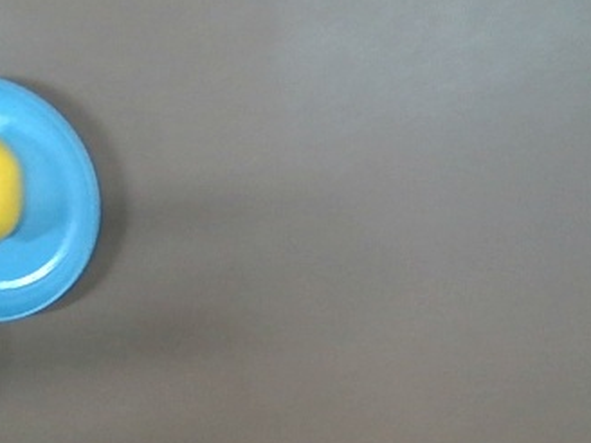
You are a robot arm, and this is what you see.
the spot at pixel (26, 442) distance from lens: 60.6 cm.
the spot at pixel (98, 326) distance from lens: 58.5 cm.
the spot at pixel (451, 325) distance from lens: 57.6 cm.
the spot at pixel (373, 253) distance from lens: 56.8 cm.
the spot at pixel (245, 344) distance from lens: 58.4 cm.
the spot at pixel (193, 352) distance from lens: 58.6 cm.
